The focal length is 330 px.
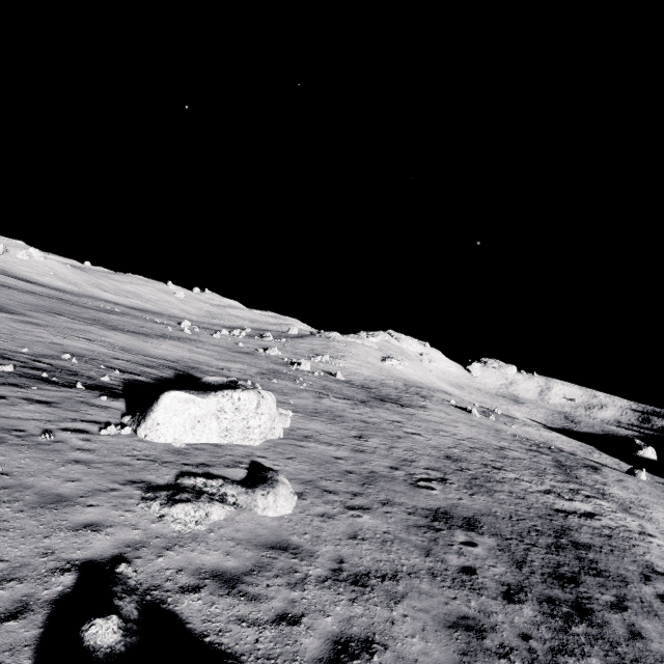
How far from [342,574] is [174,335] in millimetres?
43209

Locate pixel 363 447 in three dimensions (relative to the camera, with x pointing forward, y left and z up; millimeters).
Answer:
(19156, -1826, -6675)

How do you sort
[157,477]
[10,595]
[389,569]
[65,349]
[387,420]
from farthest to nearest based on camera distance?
1. [387,420]
2. [65,349]
3. [157,477]
4. [389,569]
5. [10,595]

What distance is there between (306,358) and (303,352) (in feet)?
22.9

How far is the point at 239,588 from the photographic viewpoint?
605 cm

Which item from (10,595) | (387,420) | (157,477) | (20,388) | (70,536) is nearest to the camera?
(10,595)

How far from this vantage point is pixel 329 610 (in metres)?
6.20

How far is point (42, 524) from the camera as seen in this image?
6.13 meters

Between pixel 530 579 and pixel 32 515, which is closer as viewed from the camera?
pixel 32 515

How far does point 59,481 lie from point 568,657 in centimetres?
1151

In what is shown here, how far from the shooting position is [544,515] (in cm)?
1591

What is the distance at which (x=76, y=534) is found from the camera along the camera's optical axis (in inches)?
241

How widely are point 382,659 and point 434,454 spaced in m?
17.3

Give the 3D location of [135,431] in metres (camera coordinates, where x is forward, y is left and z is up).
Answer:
(11.30, 6.69, -3.37)

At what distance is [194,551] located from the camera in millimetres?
6641

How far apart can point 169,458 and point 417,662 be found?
26.6 ft

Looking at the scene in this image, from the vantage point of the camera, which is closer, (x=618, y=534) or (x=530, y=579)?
(x=530, y=579)

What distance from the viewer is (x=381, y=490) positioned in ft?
43.4

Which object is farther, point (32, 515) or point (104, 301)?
point (104, 301)

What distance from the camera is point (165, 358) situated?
1096 inches

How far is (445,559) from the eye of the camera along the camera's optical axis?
30.5ft

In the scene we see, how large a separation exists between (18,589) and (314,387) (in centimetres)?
3119

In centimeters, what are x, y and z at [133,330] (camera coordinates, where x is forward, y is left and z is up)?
(3700, 2214, 17)
